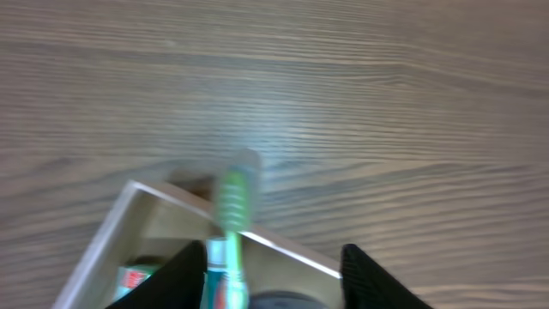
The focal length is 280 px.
Q1. How far forward until the jaws are level with the box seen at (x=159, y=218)?
A1. 11.0 centimeters

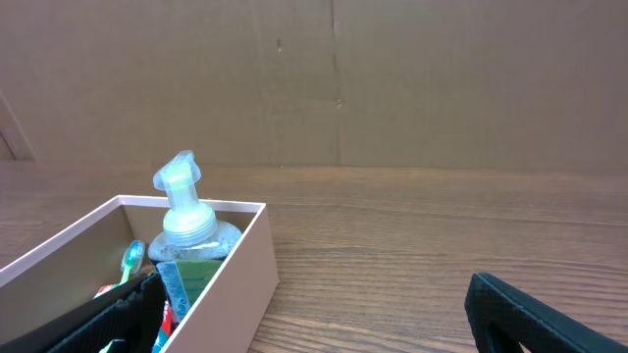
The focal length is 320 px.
Q2. How far forward until the jaws are level with the box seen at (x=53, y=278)?
A2. 16.4 centimeters

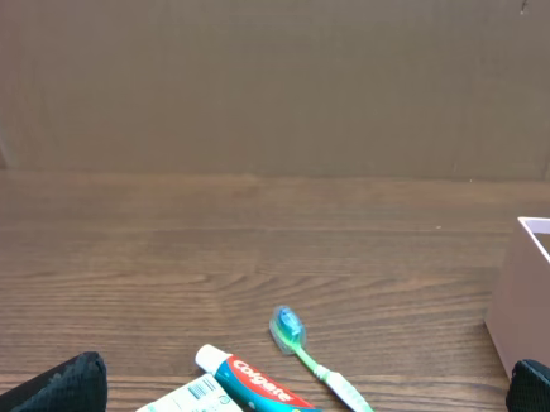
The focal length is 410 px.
Q3. How far forward until the jaws are level with the green toothbrush?
A3. 18.0 centimeters

